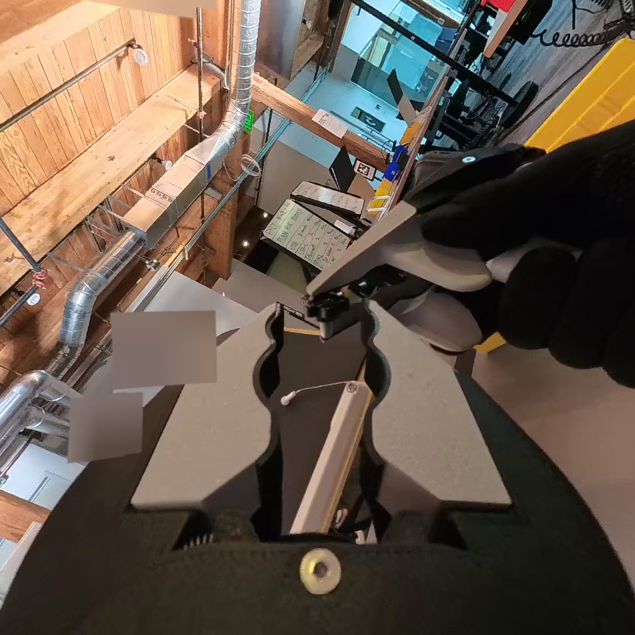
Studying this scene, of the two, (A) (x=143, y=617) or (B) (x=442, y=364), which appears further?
(B) (x=442, y=364)

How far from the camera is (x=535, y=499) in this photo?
0.194 ft

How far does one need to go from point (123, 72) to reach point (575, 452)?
4424 mm

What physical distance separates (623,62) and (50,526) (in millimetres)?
539

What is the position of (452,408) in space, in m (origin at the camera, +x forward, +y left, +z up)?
(0.080, -0.034, -0.023)

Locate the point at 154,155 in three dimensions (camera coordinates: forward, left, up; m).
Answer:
(4.333, 1.990, 1.959)

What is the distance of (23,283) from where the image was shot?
10.716 feet

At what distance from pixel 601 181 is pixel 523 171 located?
2.8cm

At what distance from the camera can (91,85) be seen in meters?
3.12

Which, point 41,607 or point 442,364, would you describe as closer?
point 41,607

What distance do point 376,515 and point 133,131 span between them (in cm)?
427.8

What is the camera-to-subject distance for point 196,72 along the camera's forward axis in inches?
166.38

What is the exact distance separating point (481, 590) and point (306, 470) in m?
0.29

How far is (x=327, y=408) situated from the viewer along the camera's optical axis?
0.35m

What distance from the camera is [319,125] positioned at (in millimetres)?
4374

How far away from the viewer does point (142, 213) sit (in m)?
3.46

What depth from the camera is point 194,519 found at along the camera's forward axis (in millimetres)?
59

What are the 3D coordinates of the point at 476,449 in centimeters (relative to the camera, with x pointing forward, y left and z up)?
(6.9, -3.4, -2.9)

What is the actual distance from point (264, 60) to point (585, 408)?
17.561ft

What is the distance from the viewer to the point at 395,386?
0.09 meters
